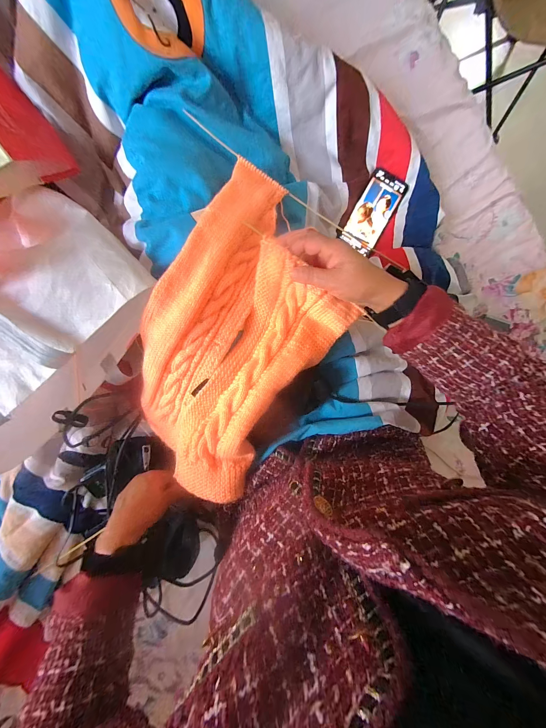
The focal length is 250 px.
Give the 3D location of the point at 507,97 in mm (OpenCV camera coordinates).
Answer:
(853, -970, 908)

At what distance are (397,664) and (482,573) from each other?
0.066m

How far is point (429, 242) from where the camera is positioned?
1.498 ft

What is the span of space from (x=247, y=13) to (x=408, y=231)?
1.230 feet

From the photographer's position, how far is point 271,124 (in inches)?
15.79

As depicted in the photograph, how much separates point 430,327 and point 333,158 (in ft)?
1.185

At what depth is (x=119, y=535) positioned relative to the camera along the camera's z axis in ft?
1.017

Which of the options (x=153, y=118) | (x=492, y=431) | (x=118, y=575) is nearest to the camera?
(x=492, y=431)

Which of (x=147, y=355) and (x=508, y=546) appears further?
(x=147, y=355)

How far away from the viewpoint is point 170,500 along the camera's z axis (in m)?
0.387

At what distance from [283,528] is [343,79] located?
0.597 meters

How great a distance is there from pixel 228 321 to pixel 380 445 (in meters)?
0.290

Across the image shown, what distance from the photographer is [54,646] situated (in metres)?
0.256

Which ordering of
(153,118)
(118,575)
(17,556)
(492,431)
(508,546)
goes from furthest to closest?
(17,556)
(153,118)
(118,575)
(492,431)
(508,546)

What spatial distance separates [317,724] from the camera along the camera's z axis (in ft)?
0.414

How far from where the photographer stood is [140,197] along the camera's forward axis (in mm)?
352

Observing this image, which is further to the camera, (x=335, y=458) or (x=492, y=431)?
(x=335, y=458)

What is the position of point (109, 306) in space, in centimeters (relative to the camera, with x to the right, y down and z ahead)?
(-19.4, -6.9, 29.6)

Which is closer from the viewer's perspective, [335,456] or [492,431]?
[492,431]

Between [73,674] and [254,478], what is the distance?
24.8 cm

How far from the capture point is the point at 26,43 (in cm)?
30.8

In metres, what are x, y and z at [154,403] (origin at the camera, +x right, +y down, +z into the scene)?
(-0.176, 0.059, 0.371)

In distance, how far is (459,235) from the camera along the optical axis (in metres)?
0.499
